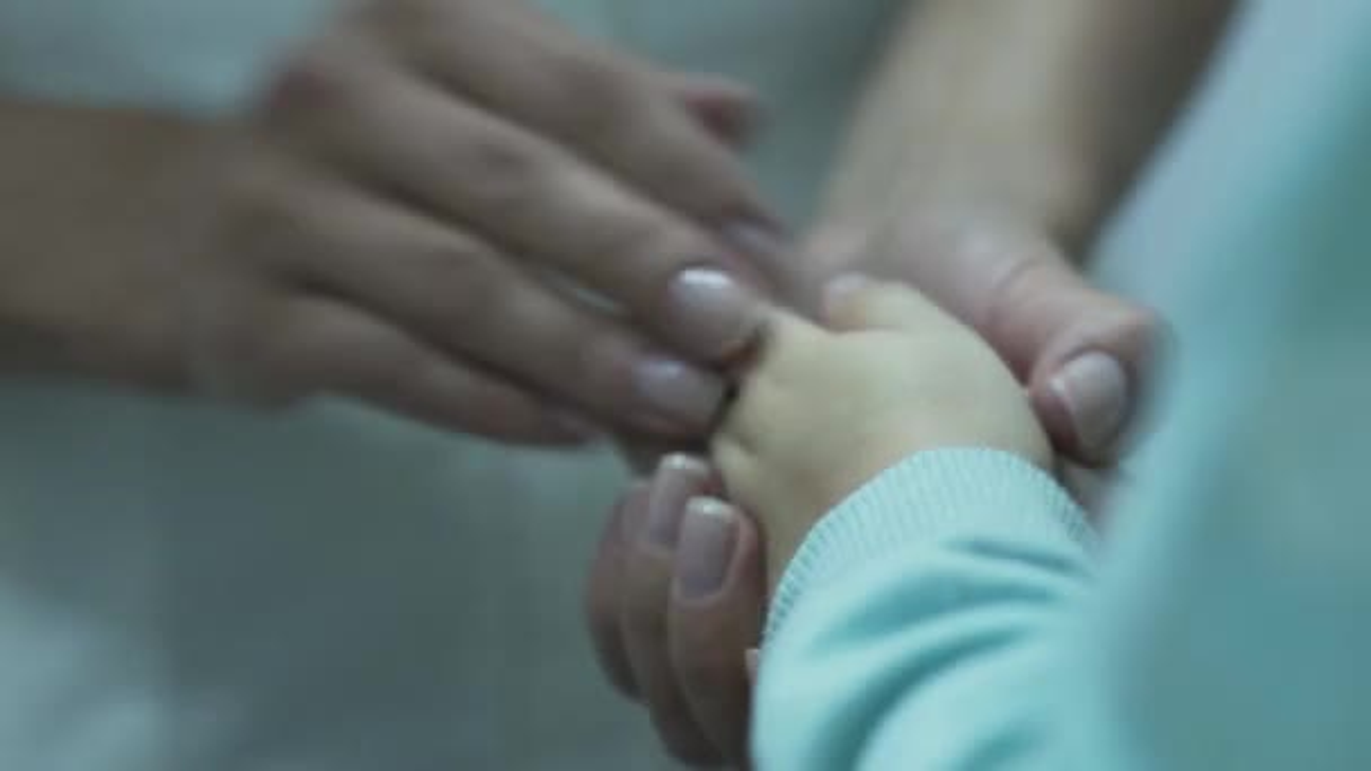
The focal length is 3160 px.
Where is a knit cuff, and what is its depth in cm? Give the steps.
Pixel: (932, 517)
Endpoints: (785, 569), (1056, 483)
Apparent span = sqrt((1056 - 785)^2 + (569 - 483)^2) = 284 px
Real span: about 5.1 cm
Depth = focal length * real span / apparent span = 3160 * 5.1 / 284 = 56.7 cm
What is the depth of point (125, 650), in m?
0.762
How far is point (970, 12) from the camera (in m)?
0.787
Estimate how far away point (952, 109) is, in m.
0.767
